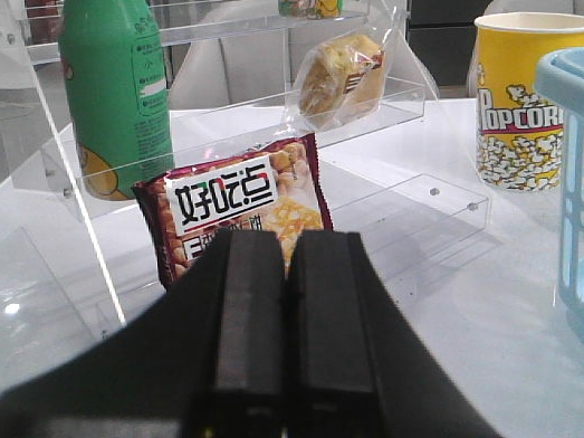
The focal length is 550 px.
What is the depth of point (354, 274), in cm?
9.7
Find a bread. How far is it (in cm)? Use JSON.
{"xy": [343, 77], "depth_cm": 46.8}
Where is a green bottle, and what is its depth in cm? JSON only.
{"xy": [115, 59], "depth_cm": 35.1}
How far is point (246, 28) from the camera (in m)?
0.499
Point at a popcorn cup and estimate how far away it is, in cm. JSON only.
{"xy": [522, 98], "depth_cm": 56.2}
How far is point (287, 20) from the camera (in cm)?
53.6
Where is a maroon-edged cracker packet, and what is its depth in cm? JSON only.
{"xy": [237, 203], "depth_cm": 37.3}
